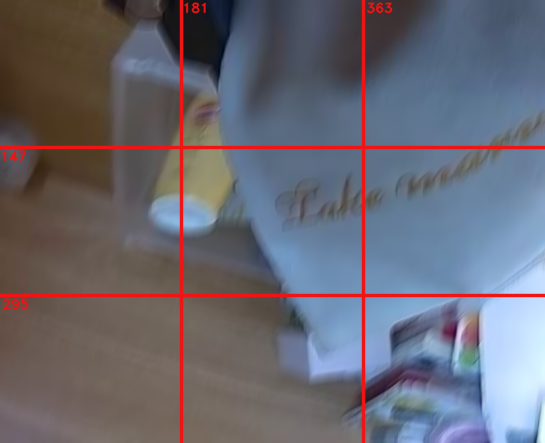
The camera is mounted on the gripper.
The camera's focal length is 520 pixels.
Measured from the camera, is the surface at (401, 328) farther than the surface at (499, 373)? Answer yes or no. Yes.
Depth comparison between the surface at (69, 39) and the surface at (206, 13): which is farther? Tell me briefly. The surface at (69, 39), by depth.
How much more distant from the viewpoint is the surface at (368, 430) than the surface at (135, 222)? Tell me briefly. It's 2.8 inches deeper.
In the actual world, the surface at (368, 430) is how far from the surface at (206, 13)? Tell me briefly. 16.4 inches or so.
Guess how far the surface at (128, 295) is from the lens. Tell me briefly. It's 16.9 inches away.
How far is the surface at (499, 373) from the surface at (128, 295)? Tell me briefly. Around 11.9 inches.
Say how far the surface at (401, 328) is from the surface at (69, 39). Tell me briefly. It's about 13.2 inches.
